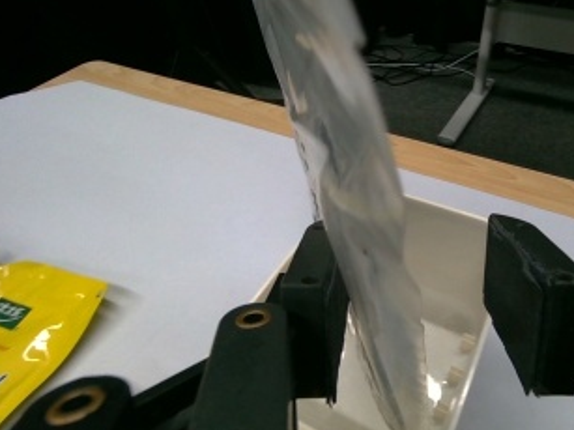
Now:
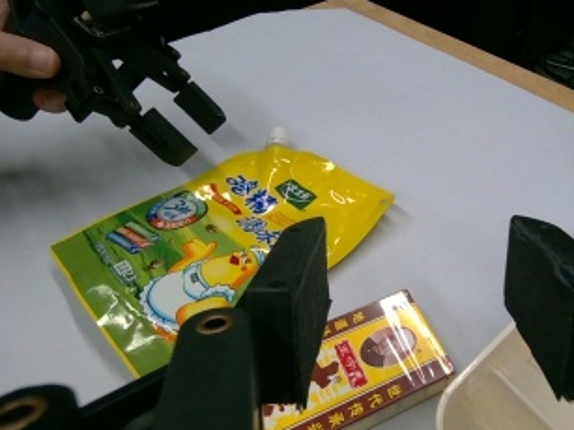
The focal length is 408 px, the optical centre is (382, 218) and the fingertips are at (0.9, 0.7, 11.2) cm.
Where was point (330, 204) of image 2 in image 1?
[45, 312]
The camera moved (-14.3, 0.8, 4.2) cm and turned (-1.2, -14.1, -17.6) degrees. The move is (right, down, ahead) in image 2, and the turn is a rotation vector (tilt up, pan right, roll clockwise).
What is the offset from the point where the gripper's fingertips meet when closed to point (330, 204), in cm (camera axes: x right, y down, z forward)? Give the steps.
Match in image 1: (45, 312)
Lens distortion: small
Corrected for the turn = (45, 312) rotated by (1.2, 14.1, 17.6) degrees = (178, 214)
Parallax in x = 178 - 330 = -152 px
Pixels from centre = 178 - 382 = -204 px
Depth = (focal length × move right - pixels from centre × move ahead) / parallax = (408 × (-14.3) - (-204) × 4.2) / (-152) = (-5834.4 - (-856.8)) / (-152) = -4977.6 / (-152) = 32.7 cm
Right of the camera = (x - centre x) × depth / focal length = (330 - 382) × 32.7 / 408 = -4.2 cm
Down from the camera = (y - centre y) × depth / focal length = (204 - 218) × 32.7 / 408 = -1.1 cm
Offset = (right, down, depth) - fingertips = (-4.2, -1.1, 32.7) - (0.9, 0.7, 11.2) = (-5.1, -1.8, 21.5) cm
Between the fingers? no
